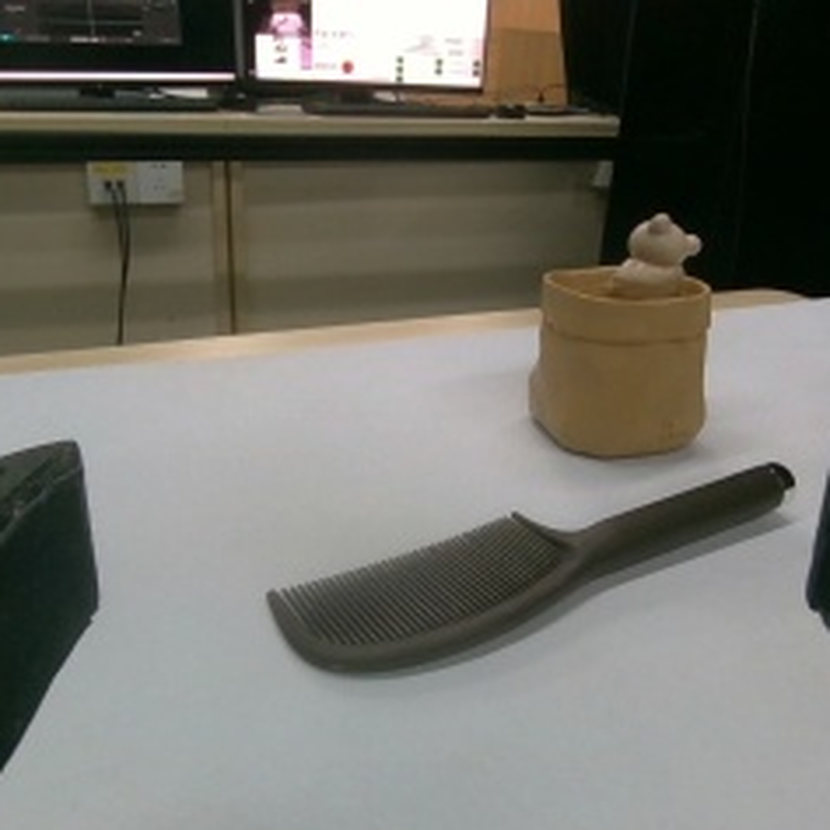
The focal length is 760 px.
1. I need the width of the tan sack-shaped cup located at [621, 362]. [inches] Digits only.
2.9
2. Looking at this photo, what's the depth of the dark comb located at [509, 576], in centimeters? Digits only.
25.8
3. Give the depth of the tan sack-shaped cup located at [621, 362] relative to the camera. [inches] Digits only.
13.2
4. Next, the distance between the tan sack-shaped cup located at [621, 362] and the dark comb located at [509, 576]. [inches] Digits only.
5.0
